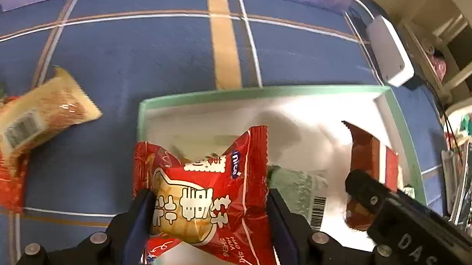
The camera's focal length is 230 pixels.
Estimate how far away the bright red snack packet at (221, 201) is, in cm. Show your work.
Real size ≈ 4.9 cm
Edge pixels: (155, 206), (265, 199)
Apparent size = √((265 − 155)² + (206 − 199)²) = 110 px
Distance from the camera = focal length × real size ÷ apparent size = 230 × 4.9 ÷ 110 = 10.2 cm
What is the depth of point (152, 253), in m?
0.104
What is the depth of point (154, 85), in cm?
21.9
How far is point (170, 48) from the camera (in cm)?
23.8
